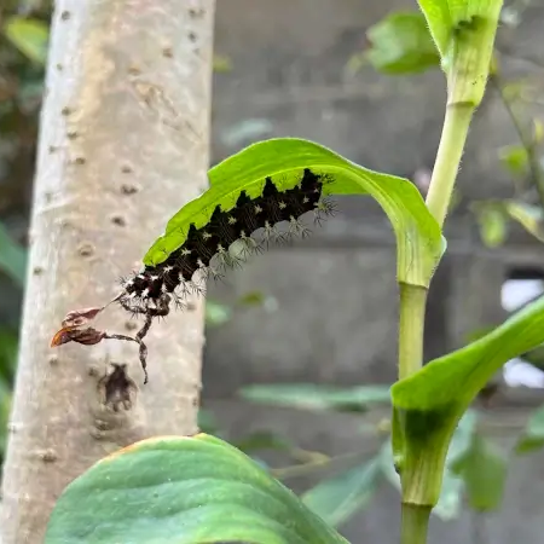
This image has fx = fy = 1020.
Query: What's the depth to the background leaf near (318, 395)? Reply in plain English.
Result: From where the picture was taken, the background leaf near (318, 395) is about 18.6 inches away.
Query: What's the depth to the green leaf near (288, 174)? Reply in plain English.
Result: From where the picture was taken, the green leaf near (288, 174) is about 10.0 inches away.
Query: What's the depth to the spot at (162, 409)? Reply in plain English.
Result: From where the picture was taken, the spot at (162, 409) is about 12.0 inches away.
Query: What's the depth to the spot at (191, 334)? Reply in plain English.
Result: From where the picture was taken, the spot at (191, 334) is about 12.5 inches away.
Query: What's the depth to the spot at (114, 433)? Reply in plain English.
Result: From where the picture was taken, the spot at (114, 433) is about 11.7 inches away.
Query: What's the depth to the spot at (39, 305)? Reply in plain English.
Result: From where the picture was taken, the spot at (39, 305) is about 12.2 inches away.
